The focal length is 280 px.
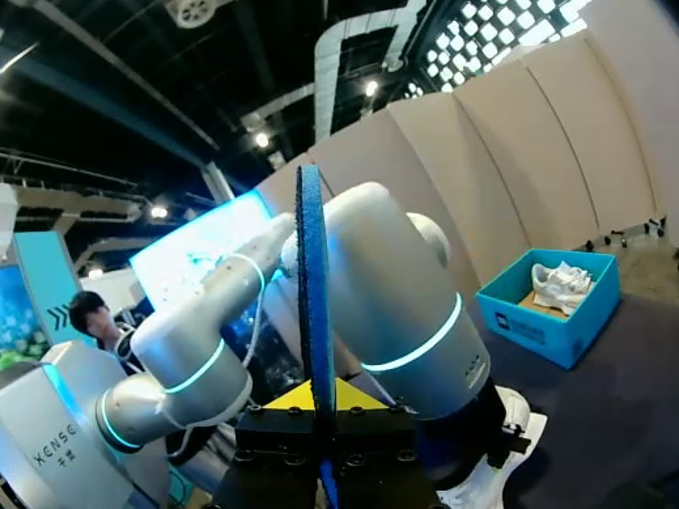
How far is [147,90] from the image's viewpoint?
3.084m

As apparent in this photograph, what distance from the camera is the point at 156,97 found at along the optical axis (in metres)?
3.327

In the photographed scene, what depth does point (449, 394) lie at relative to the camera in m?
0.177

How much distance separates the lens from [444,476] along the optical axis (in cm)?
18.4

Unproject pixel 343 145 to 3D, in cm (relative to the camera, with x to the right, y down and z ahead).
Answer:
(3.4, -79.1, 189.6)

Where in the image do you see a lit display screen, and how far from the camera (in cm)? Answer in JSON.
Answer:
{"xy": [198, 245], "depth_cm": 165.8}

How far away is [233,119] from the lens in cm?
498.8

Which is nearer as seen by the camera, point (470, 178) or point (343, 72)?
point (470, 178)

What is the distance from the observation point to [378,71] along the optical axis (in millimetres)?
5179

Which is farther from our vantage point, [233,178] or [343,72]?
[233,178]

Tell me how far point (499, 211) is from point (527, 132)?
762 millimetres

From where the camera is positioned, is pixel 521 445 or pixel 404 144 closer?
pixel 521 445

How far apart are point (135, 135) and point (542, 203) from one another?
5.890m

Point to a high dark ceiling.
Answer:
[126,75]

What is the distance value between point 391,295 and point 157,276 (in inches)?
70.65

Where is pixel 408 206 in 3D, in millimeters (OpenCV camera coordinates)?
(492, -348, 1899)

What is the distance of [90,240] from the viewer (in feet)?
13.383

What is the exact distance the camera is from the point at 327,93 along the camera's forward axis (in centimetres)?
509.7

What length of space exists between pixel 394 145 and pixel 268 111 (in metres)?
4.355
